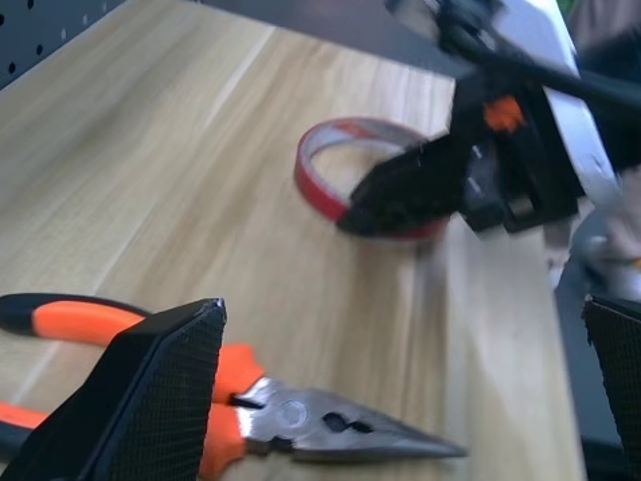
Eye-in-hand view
- Pick the nearer of the pliers at (289, 417) and point (19, 264).
- The pliers at (289, 417)
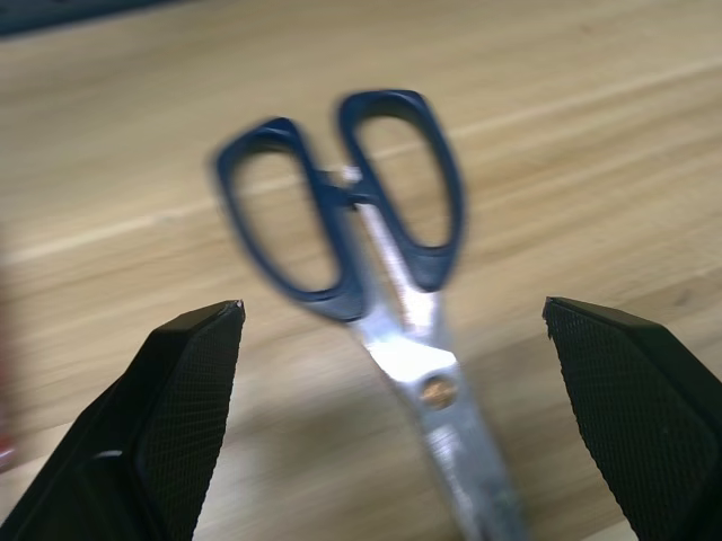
- Pick the nearer of the scissors at (339, 214) and point (133, 396).
- Point (133, 396)
